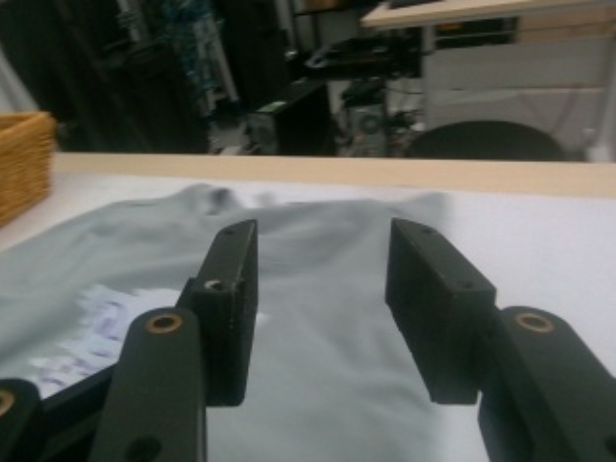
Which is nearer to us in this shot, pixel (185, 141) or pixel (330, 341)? pixel (330, 341)
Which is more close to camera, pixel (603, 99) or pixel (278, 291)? pixel (278, 291)
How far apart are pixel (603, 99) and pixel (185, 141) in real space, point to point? 1.72 m
